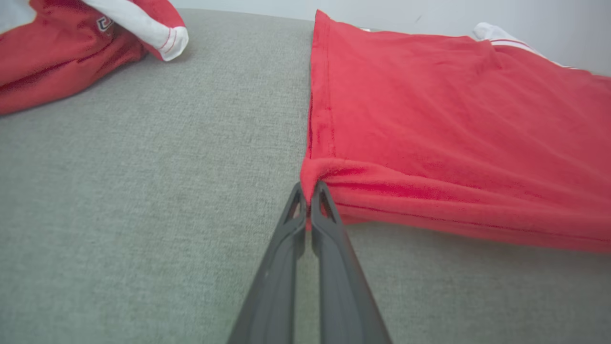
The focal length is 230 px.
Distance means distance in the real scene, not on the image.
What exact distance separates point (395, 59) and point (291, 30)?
0.14 meters

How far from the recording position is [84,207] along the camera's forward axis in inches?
5.15

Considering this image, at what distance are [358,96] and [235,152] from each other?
122mm

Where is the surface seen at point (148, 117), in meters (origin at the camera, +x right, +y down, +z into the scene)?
(-0.117, -0.049, 0.170)

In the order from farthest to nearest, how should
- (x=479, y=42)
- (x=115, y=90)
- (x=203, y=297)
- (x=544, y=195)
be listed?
(x=479, y=42) → (x=115, y=90) → (x=544, y=195) → (x=203, y=297)

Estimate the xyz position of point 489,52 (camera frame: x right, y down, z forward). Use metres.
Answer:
(0.227, -0.161, 0.271)

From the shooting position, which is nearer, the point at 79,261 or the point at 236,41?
the point at 79,261

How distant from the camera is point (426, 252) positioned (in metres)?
0.13

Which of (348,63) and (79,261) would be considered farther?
(348,63)

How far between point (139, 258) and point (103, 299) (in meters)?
0.02

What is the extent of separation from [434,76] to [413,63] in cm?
3.0

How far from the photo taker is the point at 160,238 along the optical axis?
0.13 meters

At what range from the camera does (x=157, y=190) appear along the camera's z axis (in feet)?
0.46

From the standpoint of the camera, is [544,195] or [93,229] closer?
[93,229]

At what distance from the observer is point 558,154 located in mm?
176

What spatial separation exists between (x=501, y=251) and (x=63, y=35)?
0.34 metres

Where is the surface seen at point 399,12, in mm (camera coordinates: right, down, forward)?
(213, -382, 501)

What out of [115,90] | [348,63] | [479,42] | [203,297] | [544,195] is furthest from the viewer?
[479,42]

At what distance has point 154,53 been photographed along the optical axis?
0.674 ft

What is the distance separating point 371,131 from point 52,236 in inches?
8.37

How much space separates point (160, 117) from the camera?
6.75 inches

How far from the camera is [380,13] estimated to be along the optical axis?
50.4 centimetres

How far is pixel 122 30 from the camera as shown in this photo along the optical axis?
0.605ft
